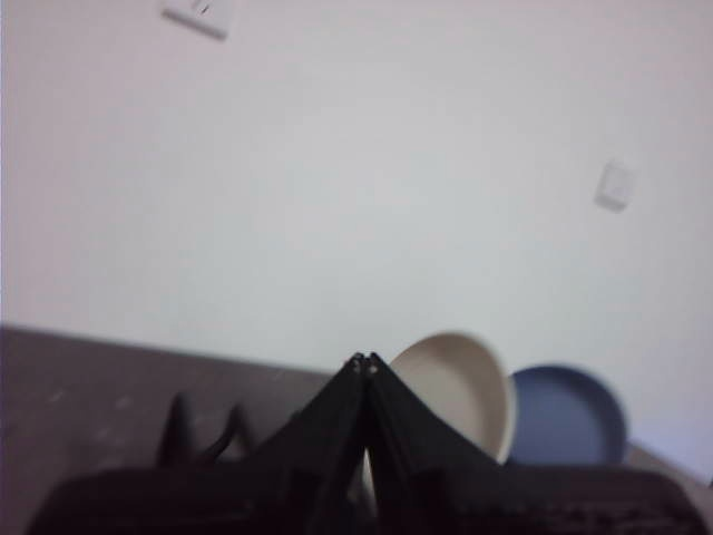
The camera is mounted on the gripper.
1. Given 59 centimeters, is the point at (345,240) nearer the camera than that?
no
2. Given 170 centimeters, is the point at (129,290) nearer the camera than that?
yes
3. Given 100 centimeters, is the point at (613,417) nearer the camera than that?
yes
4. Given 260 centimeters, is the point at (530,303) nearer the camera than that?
yes
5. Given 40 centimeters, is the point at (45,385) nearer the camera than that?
no
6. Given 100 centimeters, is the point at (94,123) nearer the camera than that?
yes
